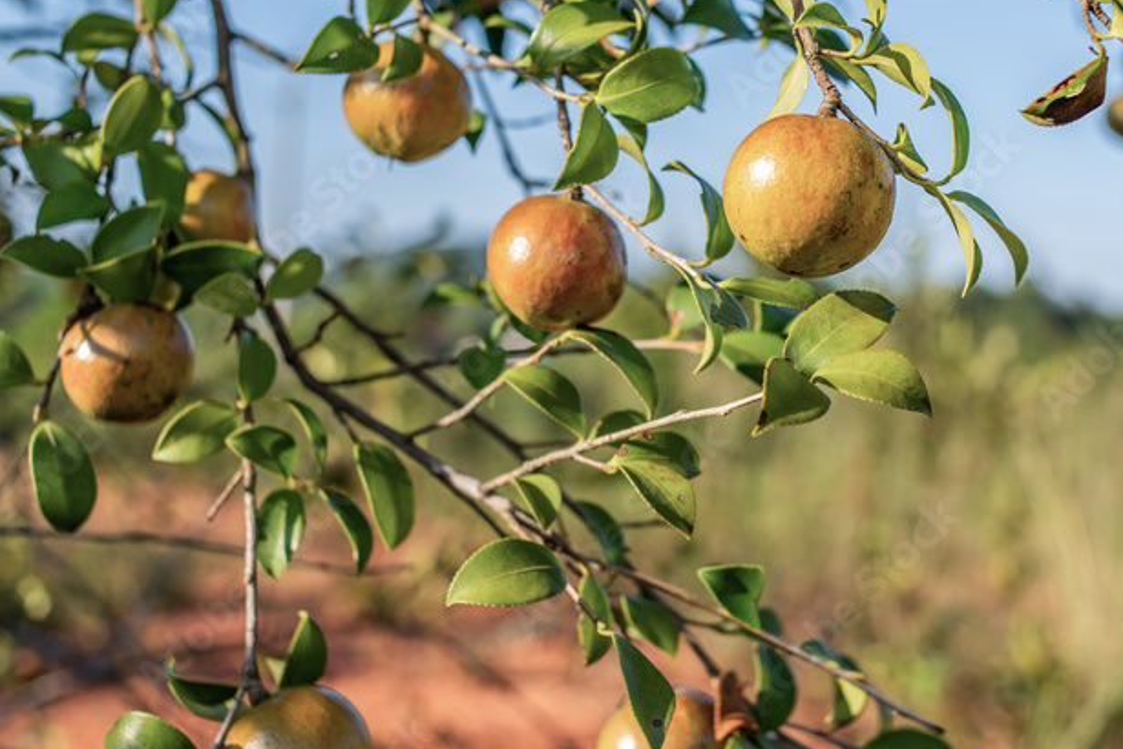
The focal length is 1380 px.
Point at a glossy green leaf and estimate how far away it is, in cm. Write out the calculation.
Position in the image: (61, 477)
Edge pixels: (48, 421), (73, 530)
Size in the image = √((73 − 48)² + (530 − 421)²) = 112 px
Actual size ≈ 5.2 cm
Distance from the camera = focal length × actual size ÷ size in the image = 1380 × 5.2 ÷ 112 = 64.1 cm
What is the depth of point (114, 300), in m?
0.624
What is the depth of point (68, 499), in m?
0.638
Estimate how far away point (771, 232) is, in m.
0.490
